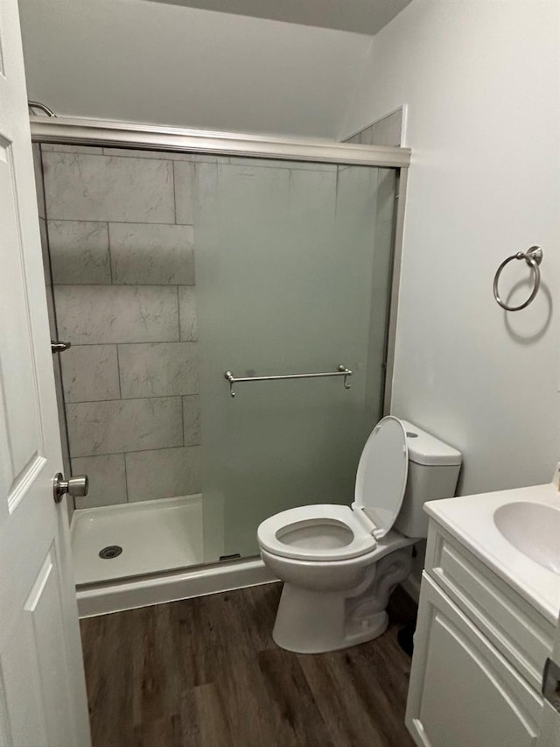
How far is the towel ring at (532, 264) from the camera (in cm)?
128.4
